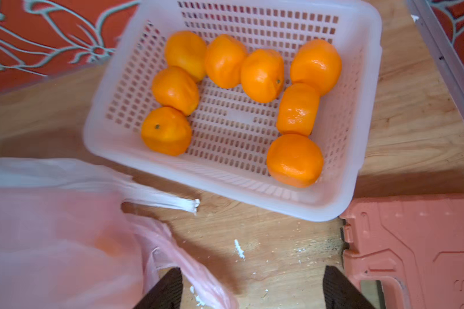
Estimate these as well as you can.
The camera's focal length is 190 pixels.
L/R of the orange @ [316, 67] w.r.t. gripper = right
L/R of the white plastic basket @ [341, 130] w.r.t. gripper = right
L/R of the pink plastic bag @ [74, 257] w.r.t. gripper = left
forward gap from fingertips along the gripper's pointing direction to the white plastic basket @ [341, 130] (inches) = 6.7
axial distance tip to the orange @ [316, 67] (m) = 0.240
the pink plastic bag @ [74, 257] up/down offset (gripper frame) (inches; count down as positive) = 3.4
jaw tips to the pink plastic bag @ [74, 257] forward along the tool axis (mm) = 82
